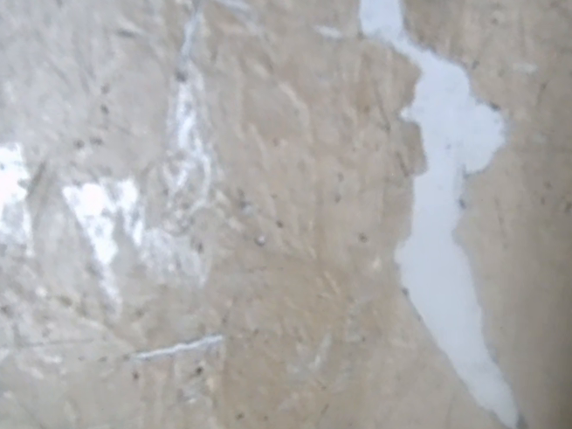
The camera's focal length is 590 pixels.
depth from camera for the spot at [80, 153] About 87 mm
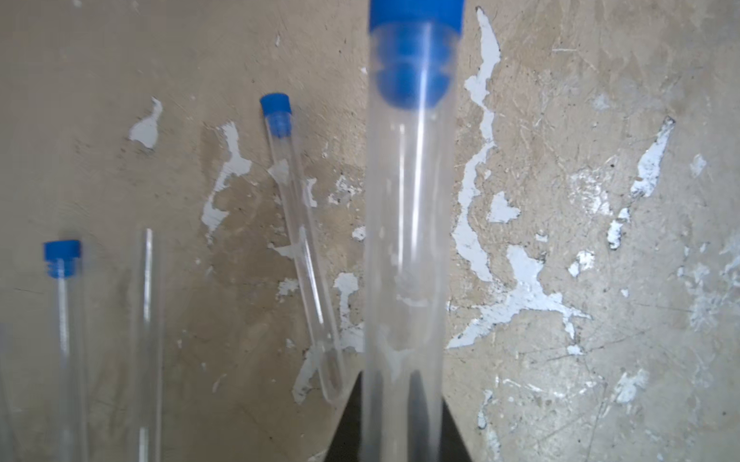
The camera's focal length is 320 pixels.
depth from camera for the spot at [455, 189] About 172 mm
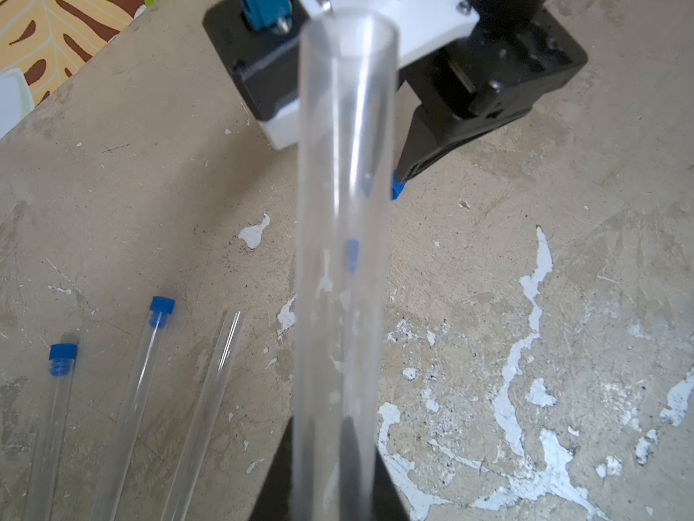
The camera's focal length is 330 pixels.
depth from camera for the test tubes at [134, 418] About 225 mm
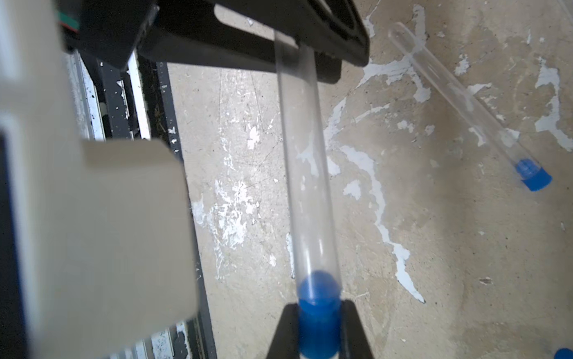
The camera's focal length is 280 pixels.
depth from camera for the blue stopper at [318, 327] About 85 mm
